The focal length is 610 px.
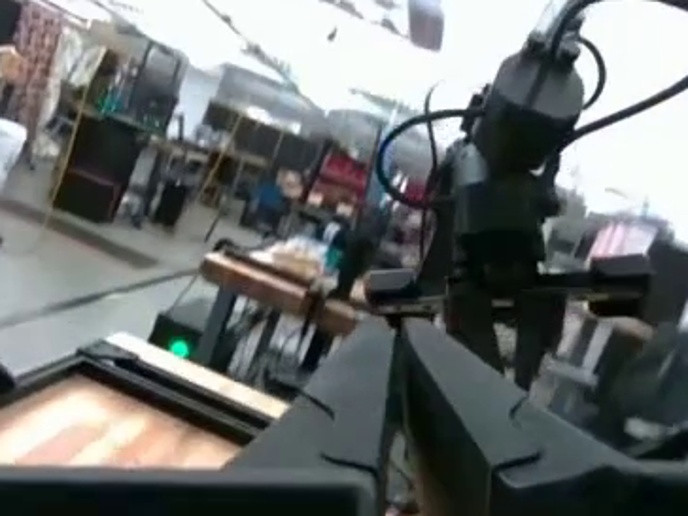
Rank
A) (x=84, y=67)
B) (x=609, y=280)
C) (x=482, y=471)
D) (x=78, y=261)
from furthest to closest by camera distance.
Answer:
(x=84, y=67) > (x=78, y=261) > (x=609, y=280) > (x=482, y=471)

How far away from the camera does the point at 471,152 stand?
1.421ft

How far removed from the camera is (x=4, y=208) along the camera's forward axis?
195.27 inches

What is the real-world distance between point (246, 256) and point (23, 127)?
404.2 cm

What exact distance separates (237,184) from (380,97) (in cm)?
155.3

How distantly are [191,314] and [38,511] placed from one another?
2.446 metres

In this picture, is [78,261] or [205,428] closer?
[205,428]

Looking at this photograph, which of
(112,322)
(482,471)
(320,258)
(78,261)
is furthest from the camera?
(78,261)

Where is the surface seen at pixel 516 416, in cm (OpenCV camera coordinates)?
(2.0, 1.8, 7.0)

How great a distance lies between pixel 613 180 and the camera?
17.143 feet

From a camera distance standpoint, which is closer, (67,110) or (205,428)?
(205,428)

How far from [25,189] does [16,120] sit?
23.29 inches

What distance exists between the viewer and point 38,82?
16.757 ft

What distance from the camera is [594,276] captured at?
39.1 cm

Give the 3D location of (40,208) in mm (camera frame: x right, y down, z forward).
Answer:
(-2657, -432, 5325)

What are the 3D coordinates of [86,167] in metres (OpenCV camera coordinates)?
(-2.290, -0.807, 5.394)

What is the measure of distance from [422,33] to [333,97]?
3.177 feet

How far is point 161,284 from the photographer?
15.297ft

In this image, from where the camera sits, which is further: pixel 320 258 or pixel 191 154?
pixel 191 154

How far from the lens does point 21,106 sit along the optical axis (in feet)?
16.734

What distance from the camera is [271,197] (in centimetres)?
575.3

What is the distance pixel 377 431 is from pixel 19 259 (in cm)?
444.1

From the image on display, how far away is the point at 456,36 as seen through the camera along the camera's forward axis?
5.334m
